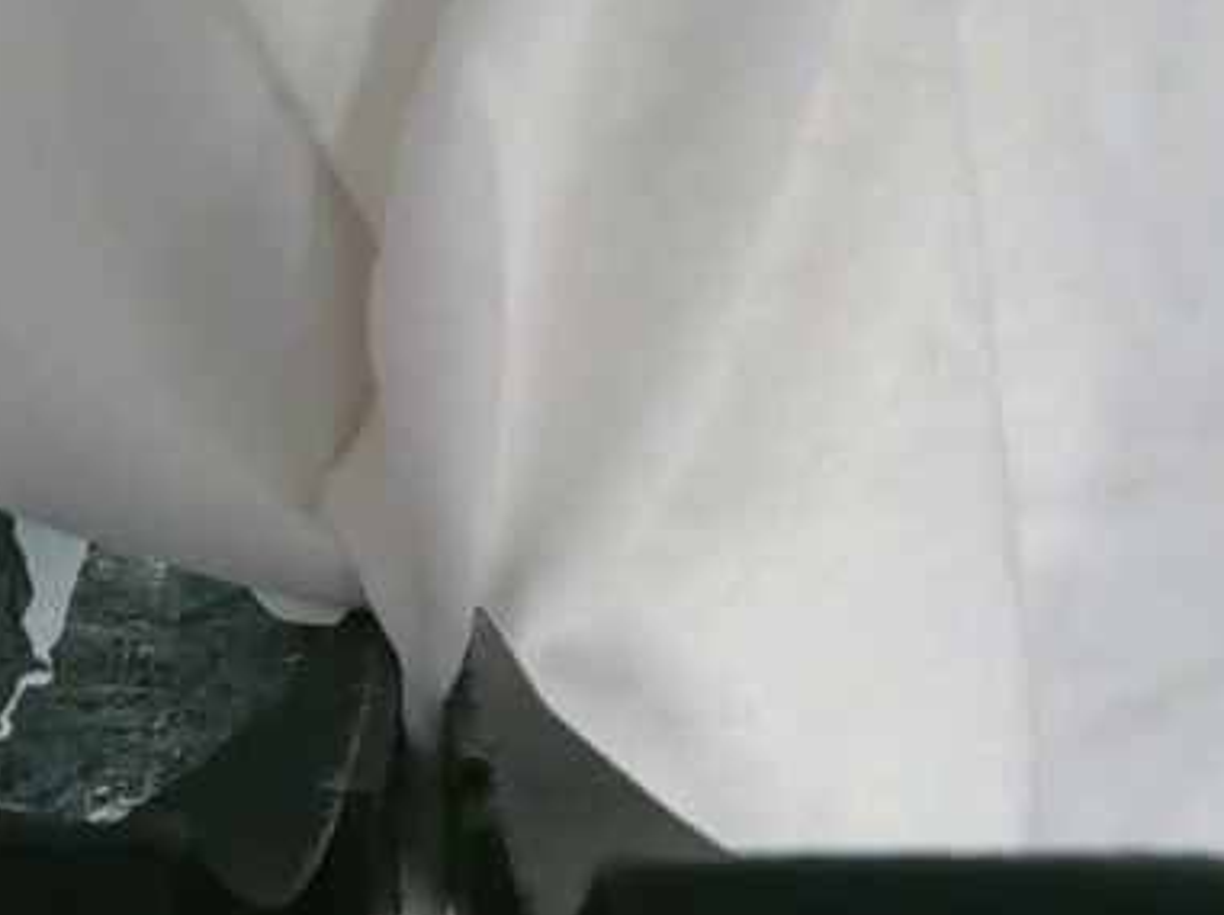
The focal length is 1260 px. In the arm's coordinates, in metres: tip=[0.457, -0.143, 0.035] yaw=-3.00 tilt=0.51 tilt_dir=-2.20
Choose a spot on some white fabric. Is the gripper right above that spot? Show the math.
White fabric: pixel (869, 130)
Spot straight below the gripper: (375, 547)
Gap right in the picture: about 0.065 m
Gap up in the picture: about 0.050 m
Picture right, in the arm's axes = (cos(yaw), sin(yaw)) = (cos(-3.00), sin(-3.00)) = (-0.990, -0.141)
Picture up, in the arm's axes = (-sin(yaw), cos(yaw)) = (0.141, -0.990)
Move = gap right * picture right + gap up * picture up = 0.065 * (-0.990, -0.141) + 0.050 * (0.141, -0.990) = (-0.057, -0.059) m
Target = tip + move = (0.457, -0.143) + (-0.057, -0.059) = (0.400, -0.202) m
Distance to move = sqrt((-0.057)^2 + (-0.059)^2) = 0.082 m
Lined up (within 0.02 m)? 0.082 >= 0.02, so no
